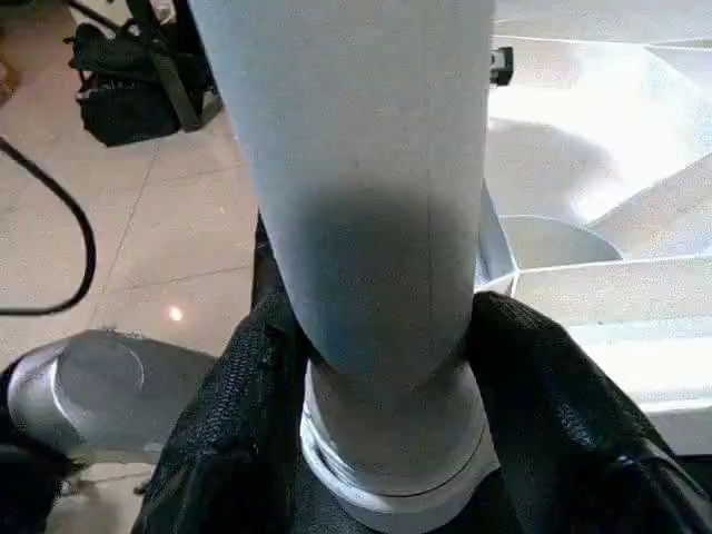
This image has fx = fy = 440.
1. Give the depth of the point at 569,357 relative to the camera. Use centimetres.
about 7.6 centimetres
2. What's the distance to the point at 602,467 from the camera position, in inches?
about 2.4 inches
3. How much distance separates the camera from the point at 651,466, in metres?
about 0.057 metres
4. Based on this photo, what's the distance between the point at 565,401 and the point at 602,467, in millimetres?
about 11 millimetres
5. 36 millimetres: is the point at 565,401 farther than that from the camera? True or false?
true
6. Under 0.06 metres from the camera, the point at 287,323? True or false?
false
